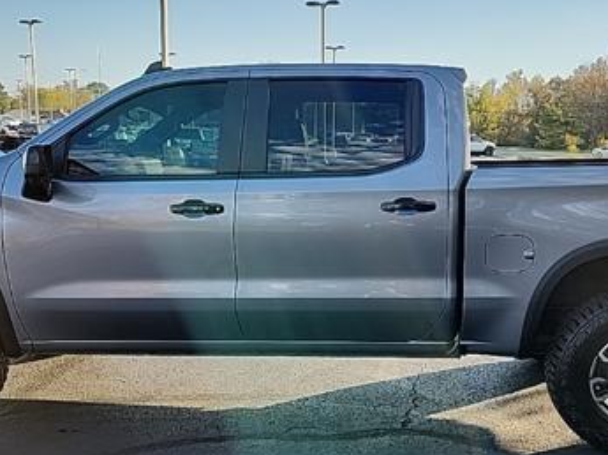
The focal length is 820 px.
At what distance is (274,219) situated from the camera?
4.28 meters

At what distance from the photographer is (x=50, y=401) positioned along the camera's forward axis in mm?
5220

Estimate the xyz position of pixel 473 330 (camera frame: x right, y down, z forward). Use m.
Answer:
(0.90, 0.55, 4.29)

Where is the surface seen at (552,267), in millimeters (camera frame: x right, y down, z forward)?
(1277, 203, 4172)

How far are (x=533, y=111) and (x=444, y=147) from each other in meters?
50.5

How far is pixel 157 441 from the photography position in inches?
177

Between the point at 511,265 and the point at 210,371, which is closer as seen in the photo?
the point at 511,265

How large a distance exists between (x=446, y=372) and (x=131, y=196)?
270 centimetres

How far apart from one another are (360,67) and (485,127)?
5027 centimetres

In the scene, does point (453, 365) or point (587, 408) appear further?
point (453, 365)

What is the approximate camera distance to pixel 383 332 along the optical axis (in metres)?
4.34

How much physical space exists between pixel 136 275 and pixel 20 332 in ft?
2.50

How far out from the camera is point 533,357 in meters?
4.50

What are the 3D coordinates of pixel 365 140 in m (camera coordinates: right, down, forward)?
(0.33, -0.46, 4.41)

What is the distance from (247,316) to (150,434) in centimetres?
92

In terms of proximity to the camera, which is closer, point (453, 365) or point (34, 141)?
point (34, 141)

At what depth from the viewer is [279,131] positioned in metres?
4.44

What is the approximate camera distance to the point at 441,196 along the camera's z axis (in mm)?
4235

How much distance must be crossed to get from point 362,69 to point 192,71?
36.2 inches

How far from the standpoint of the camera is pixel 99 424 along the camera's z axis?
4788 mm

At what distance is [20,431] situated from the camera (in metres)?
4.69
